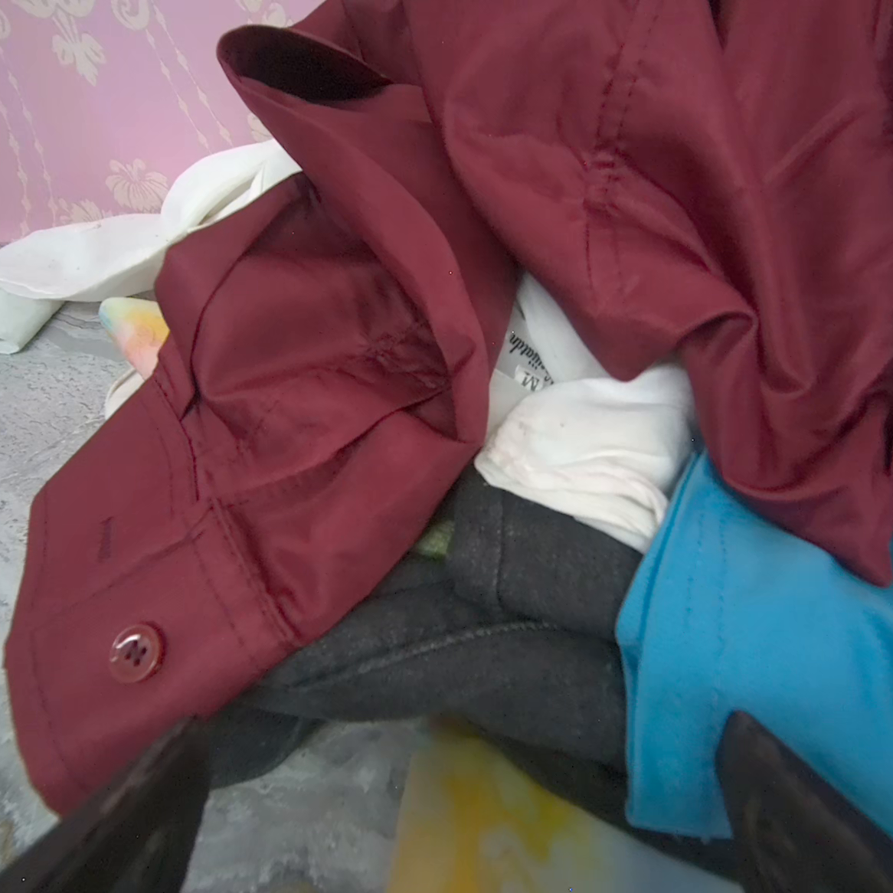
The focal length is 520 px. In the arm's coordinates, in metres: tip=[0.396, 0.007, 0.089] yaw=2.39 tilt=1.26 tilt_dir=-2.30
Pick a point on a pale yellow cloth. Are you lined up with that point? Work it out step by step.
Pale yellow cloth: pixel (498, 835)
Going straight down, the gripper lands at: (463, 809)
Offset right in the image ≈ 0.008 m
Offset up in the image ≈ -0.006 m
Image right, in the arm's axes = (cos(yaw), sin(yaw)) = (cos(2.39), sin(2.39)) = (-0.731, 0.683)
Image up, in the arm's axes = (-sin(yaw), cos(yaw)) = (-0.683, -0.731)
Move = offset right · image right + offset up · image up = 0.008 · (-0.731, 0.683) + (-0.006) · (-0.683, -0.731) = (-0.002, 0.010) m
Goal = tip + move = (0.396, 0.007) + (-0.002, 0.010) = (0.394, 0.017) m
Distance to move = √((-0.002)² + 0.010²) = 0.010 m
Lined up (within 0.02 m)? 0.010 < 0.02, so yes
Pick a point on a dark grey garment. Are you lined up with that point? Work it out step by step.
Dark grey garment: pixel (475, 652)
Going straight down, the gripper lands at: (463, 809)
Offset right in the image ≈ 0.005 m
Offset up in the image ≈ 0.021 m
Image right, in the arm's axes = (cos(yaw), sin(yaw)) = (cos(2.39), sin(2.39)) = (-0.731, 0.683)
Image up, in the arm's axes = (-sin(yaw), cos(yaw)) = (-0.683, -0.731)
Move = offset right · image right + offset up · image up = 0.005 · (-0.731, 0.683) + 0.021 · (-0.683, -0.731) = (-0.018, -0.012) m
Goal = tip + move = (0.396, 0.007) + (-0.018, -0.012) = (0.378, -0.005) m
Distance to move = √((-0.018)² + (-0.012)²) = 0.022 m
Lined up (within 0.02 m)? 0.022 ≥ 0.02, so no
